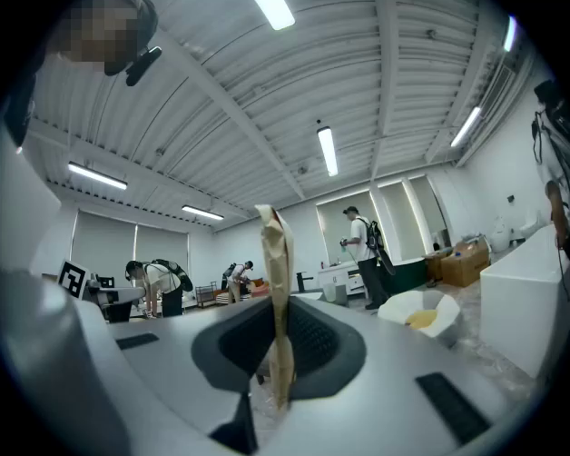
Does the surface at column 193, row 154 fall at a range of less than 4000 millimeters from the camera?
Yes.

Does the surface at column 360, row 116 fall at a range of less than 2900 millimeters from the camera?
Yes.

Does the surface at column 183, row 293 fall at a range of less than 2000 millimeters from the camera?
No.

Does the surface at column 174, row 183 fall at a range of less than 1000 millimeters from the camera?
No.

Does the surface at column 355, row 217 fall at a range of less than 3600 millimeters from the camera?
Yes.

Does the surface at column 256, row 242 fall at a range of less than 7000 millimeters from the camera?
Yes.

